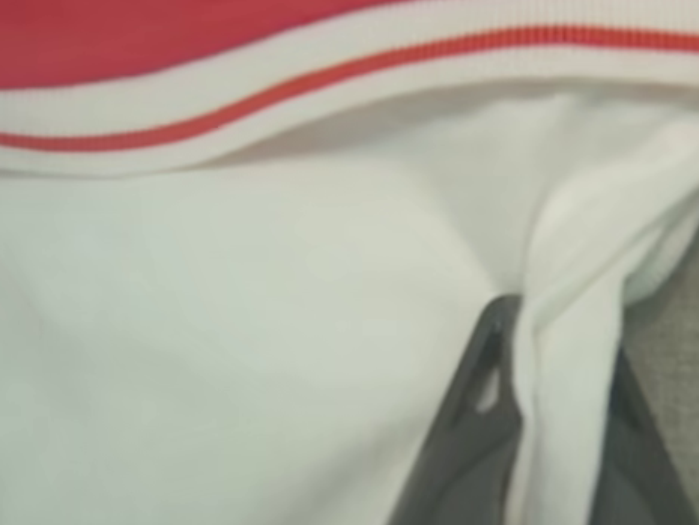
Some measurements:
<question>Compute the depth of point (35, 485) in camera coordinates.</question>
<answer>11.3 cm, roughly.</answer>
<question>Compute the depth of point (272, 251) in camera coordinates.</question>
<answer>11.2 cm, roughly.</answer>
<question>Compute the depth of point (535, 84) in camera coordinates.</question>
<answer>9.7 cm, roughly.</answer>
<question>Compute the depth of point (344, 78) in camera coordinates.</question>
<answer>10.8 cm, roughly.</answer>
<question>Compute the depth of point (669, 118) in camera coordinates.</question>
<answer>9.1 cm, roughly.</answer>
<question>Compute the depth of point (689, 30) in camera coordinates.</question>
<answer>8.8 cm, roughly.</answer>
